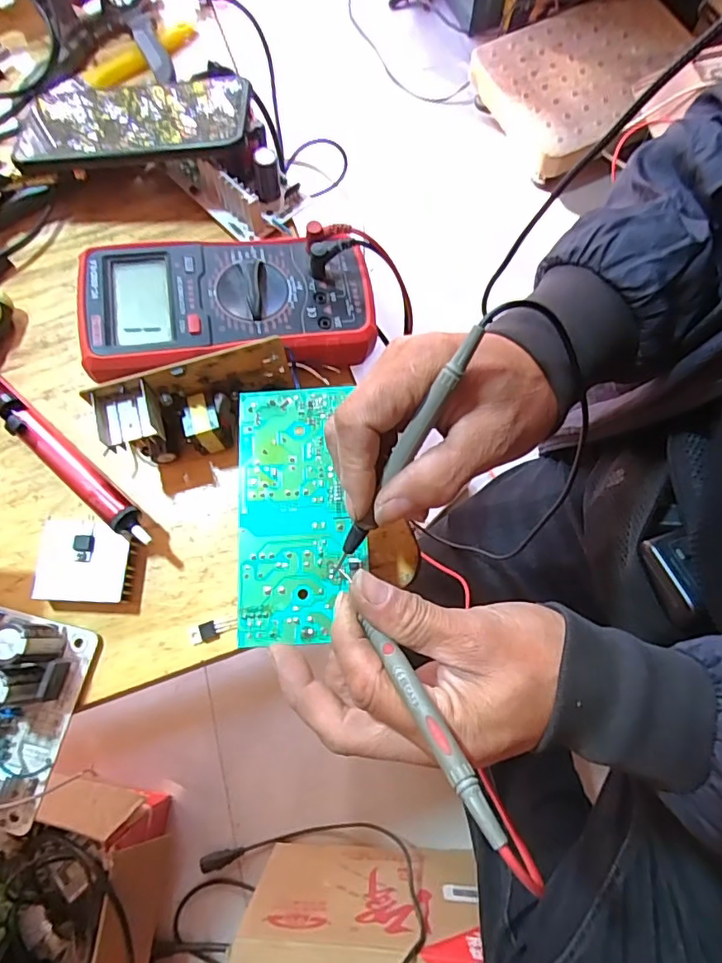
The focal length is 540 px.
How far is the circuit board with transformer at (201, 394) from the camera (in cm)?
33.1
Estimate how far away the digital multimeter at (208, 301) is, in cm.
35.2
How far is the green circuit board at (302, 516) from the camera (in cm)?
30.6
